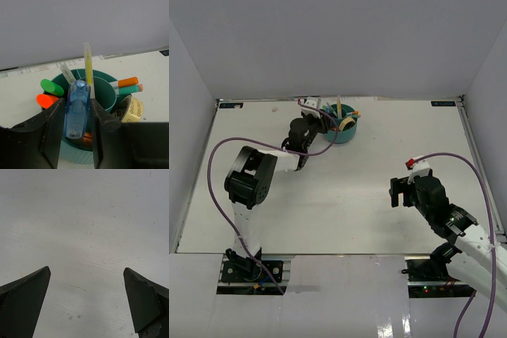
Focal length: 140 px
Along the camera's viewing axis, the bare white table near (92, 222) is 11.1 in out.
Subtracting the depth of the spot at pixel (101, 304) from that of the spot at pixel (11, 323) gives -6.6 in.
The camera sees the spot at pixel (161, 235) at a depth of 10.5 in.
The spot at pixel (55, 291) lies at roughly 10.3 in from the camera.
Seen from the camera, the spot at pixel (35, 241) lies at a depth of 11.0 in.
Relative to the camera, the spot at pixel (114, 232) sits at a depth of 10.8 in.
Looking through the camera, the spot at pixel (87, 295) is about 10.1 in away.
